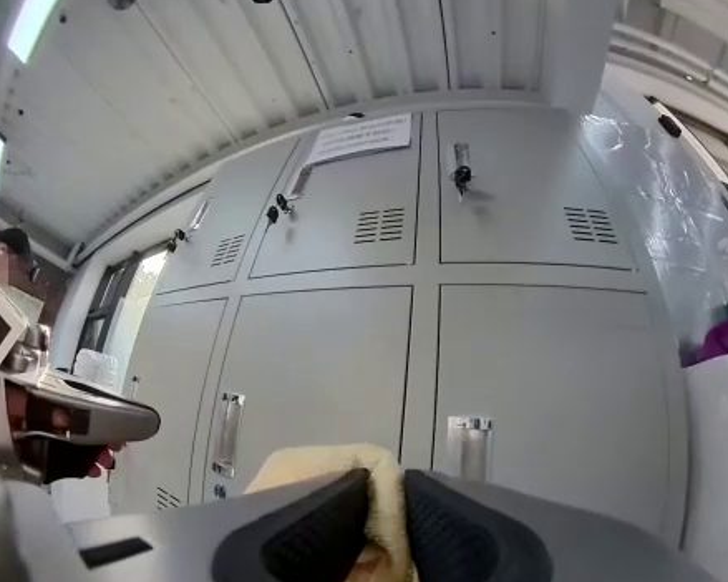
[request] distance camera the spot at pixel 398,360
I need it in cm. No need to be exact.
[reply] Estimated at 25 centimeters.
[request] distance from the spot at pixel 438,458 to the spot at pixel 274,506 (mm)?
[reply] Roughly 188 millimeters.
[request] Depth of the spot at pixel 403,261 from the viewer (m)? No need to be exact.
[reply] 0.31 meters or so.
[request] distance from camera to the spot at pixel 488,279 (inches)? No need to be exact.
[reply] Around 10 inches.
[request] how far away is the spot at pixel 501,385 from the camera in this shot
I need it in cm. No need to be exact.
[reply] Somewhere near 21 centimeters.
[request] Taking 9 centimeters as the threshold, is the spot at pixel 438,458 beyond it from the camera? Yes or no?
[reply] yes
